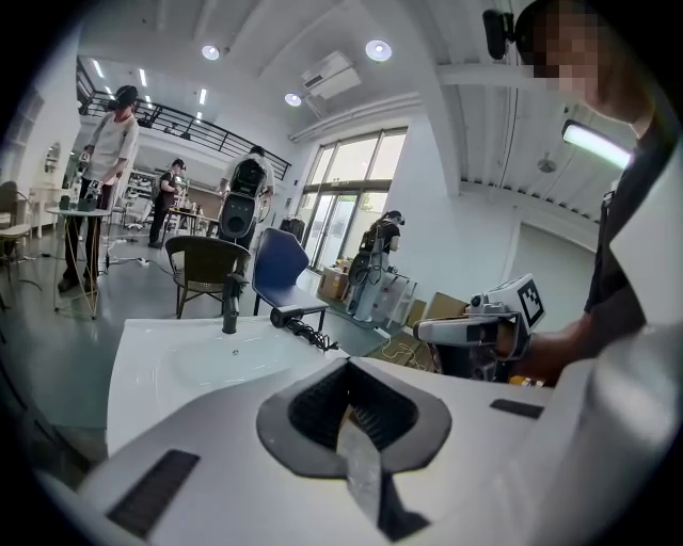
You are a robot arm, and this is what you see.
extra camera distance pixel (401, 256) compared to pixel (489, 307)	2.59 metres
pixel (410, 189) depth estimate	2.72 metres
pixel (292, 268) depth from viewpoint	1.19 metres
